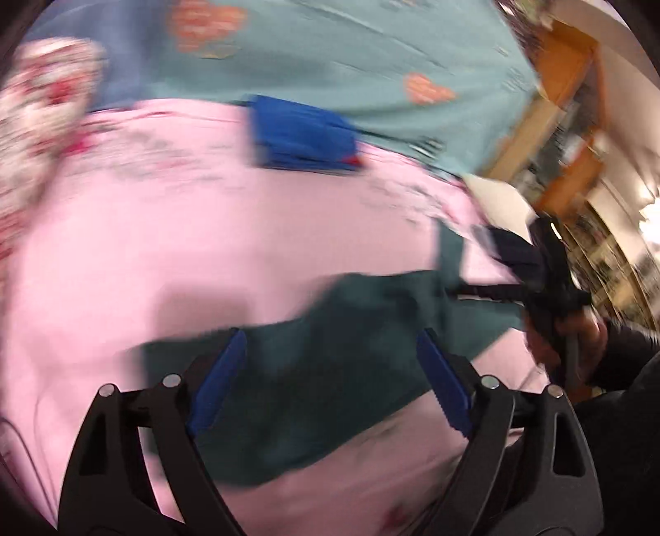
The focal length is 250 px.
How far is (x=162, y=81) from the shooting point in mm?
355

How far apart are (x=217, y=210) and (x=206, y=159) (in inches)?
4.75

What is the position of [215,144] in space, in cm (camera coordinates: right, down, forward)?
(-19.7, -20.6, 37.1)

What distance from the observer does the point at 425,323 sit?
1.070 feet

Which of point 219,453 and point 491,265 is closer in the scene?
point 219,453

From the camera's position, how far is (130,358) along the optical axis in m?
0.154

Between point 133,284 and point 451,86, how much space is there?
0.864m

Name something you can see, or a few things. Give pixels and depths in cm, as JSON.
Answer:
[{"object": "dark green pants", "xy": [330, 371], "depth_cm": 22.9}, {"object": "teal cover", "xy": [351, 50], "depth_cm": 42.4}, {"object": "pink bedspread", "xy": [165, 248], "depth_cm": 23.0}, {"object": "folded blue garment", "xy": [303, 138], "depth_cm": 40.7}]

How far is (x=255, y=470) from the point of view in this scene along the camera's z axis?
14.2 centimetres

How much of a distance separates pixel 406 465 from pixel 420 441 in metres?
0.033

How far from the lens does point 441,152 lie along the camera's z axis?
2.551 ft

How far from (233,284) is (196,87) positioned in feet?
1.575

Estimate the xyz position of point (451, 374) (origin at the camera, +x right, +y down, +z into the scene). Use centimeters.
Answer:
(4.4, 4.0, 7.8)

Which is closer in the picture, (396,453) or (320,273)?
(396,453)

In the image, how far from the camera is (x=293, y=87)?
47.3 cm

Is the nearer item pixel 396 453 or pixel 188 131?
pixel 396 453

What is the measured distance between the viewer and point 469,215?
2.610 feet

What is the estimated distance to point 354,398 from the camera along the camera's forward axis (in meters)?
0.221
